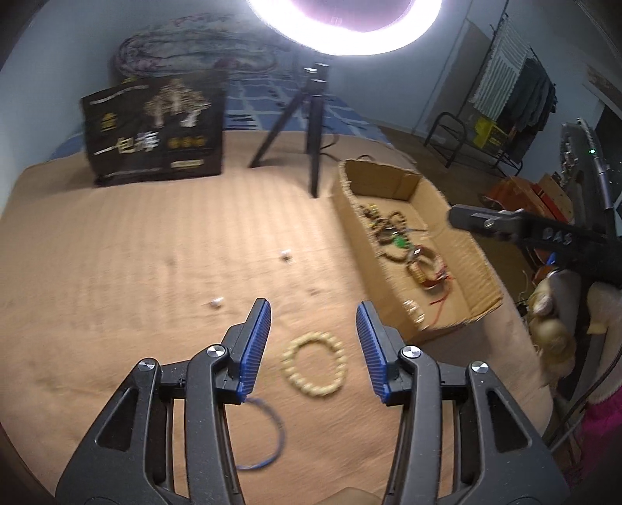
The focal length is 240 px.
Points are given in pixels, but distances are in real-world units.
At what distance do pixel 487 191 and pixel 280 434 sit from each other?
2.139 metres

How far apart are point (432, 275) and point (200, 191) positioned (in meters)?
0.353

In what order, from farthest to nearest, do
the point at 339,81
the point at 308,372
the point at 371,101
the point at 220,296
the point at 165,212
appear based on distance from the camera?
1. the point at 371,101
2. the point at 339,81
3. the point at 165,212
4. the point at 220,296
5. the point at 308,372

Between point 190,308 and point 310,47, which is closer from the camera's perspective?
point 190,308

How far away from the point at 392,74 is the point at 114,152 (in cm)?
189.9

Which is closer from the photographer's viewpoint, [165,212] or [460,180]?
[165,212]

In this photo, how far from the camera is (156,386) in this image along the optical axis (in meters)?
0.055

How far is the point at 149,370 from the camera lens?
0.195ft

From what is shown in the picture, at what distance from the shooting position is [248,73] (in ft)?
2.670

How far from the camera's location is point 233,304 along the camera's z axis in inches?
8.75

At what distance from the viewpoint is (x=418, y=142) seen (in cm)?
178.8

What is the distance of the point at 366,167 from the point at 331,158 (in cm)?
12.6

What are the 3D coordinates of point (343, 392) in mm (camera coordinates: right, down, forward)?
(29, 136, 189)

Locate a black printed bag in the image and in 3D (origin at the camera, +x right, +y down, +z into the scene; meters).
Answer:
(156, 132), at (-0.227, -0.164, 0.268)

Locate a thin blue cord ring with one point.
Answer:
(280, 430)

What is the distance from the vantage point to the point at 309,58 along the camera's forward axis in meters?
1.212

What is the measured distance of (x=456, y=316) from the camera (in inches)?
10.47

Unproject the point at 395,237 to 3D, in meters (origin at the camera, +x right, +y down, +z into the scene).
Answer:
(0.122, -0.011, 0.333)

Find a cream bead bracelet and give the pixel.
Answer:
(290, 367)

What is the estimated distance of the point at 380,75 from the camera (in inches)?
56.11
